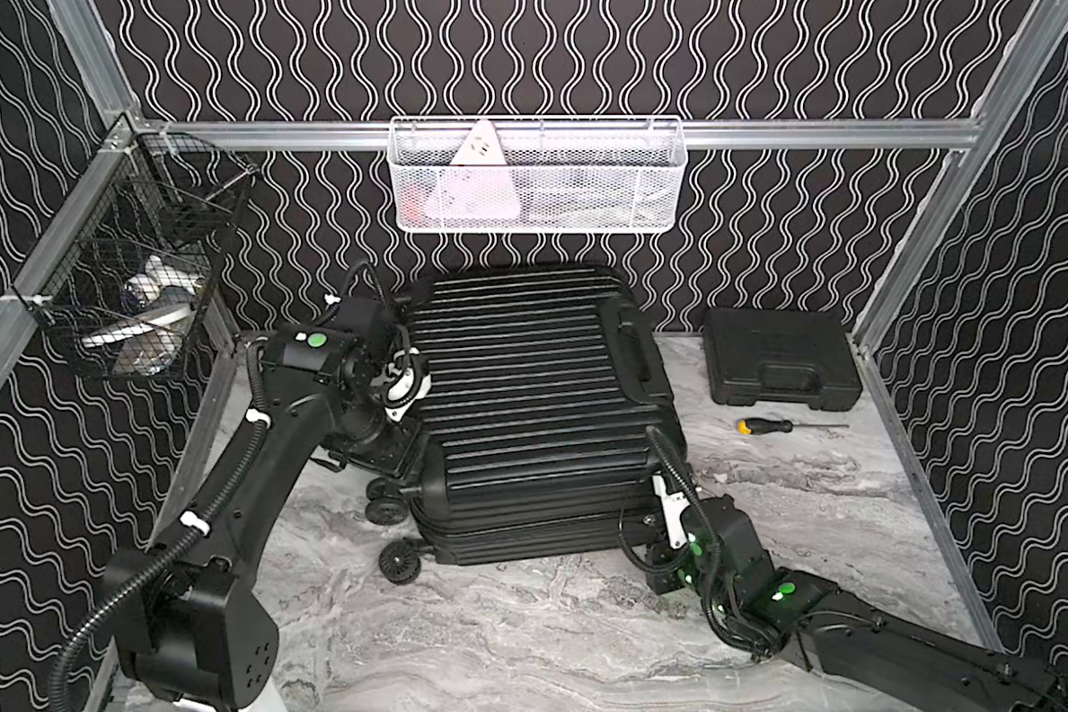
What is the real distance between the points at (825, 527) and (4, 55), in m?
1.183
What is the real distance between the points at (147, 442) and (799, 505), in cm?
98.9
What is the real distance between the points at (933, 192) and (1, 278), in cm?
125.1
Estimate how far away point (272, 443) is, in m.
0.512
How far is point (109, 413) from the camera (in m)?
0.911
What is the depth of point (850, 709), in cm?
82.3
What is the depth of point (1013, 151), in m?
0.915
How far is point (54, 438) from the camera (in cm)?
80.2
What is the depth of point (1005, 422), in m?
0.910
